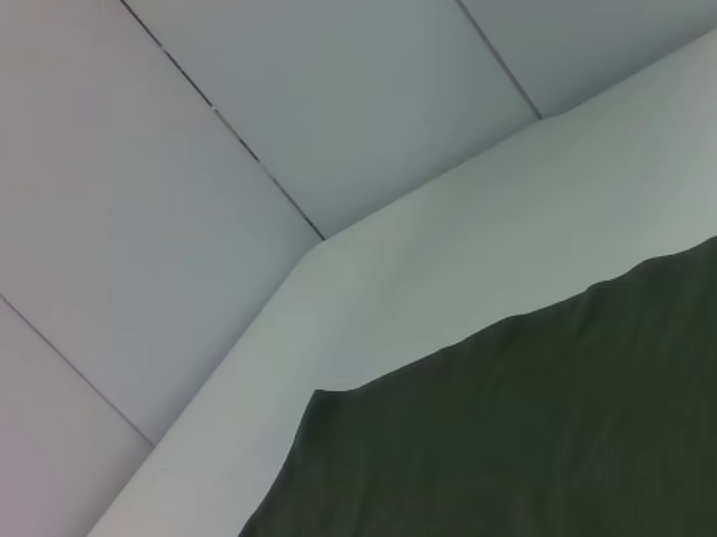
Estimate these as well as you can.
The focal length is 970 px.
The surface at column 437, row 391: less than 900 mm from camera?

yes

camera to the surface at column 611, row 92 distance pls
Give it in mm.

957 mm

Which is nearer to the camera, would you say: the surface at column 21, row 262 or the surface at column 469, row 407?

the surface at column 469, row 407

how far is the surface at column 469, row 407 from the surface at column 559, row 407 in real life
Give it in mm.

86 mm

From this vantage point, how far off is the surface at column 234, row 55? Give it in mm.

1168 mm

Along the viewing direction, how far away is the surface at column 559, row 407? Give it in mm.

540 mm

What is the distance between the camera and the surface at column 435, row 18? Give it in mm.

1019 mm

